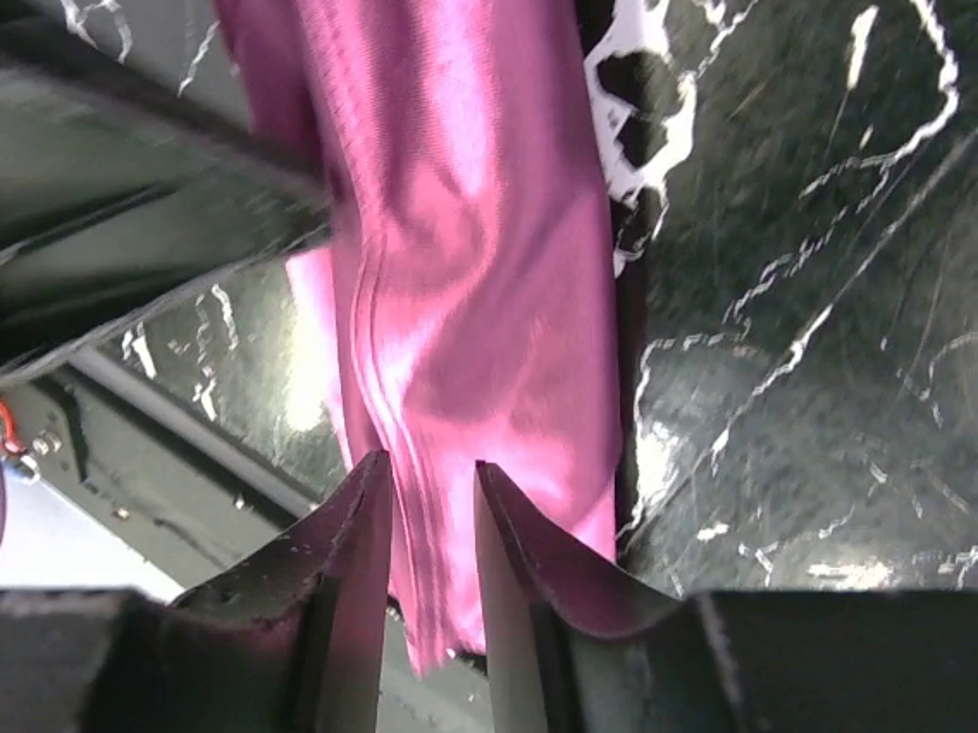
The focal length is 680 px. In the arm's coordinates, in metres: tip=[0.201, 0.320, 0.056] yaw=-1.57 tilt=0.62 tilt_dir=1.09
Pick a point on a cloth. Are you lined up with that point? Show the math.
Cloth: pixel (458, 295)
Where the gripper would land, going straight down: (469, 429)
Offset right in the picture ≈ -0.004 m
Offset up in the picture ≈ 0.035 m
Picture right, in the arm's axes = (cos(yaw), sin(yaw)) = (cos(-1.57), sin(-1.57)) = (0.001, -1.000)
Picture up, in the arm's axes = (-sin(yaw), cos(yaw)) = (1.000, 0.001)
Move = offset right · picture right + offset up · picture up = -0.004 · (0.001, -1.000) + 0.035 · (1.000, 0.001) = (0.035, 0.004) m
New position = tip + move = (0.201, 0.320) + (0.035, 0.004) = (0.236, 0.324) m
Length of the move = √(0.035² + 0.004²) = 0.035 m
Lined up (within 0.02 m)? 0.035 ≥ 0.02, so no
